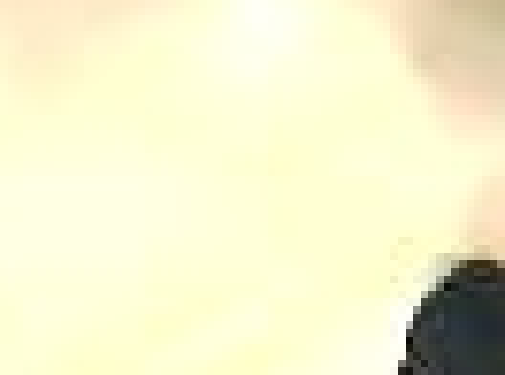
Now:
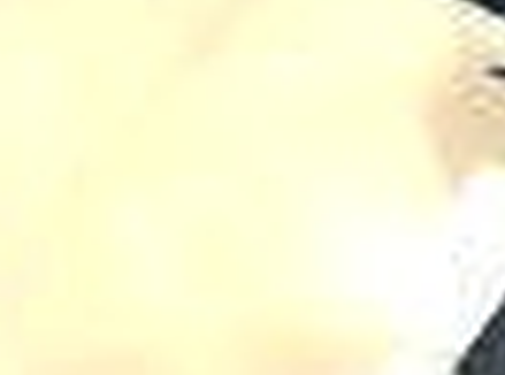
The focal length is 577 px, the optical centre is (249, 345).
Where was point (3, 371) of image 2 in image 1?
out of view
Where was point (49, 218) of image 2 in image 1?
out of view
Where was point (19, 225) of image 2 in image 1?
out of view
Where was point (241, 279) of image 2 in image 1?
out of view
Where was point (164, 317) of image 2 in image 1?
out of view
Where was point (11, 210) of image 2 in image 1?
out of view
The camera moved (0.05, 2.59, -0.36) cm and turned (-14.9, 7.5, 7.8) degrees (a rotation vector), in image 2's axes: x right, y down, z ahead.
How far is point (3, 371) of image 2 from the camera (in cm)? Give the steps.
In image 1: out of view, so can't triangulate
Depth by eye ≈ 22.8 cm
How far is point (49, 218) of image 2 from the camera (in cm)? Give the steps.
In image 1: out of view, so can't triangulate
Depth by eye ≈ 16.8 cm
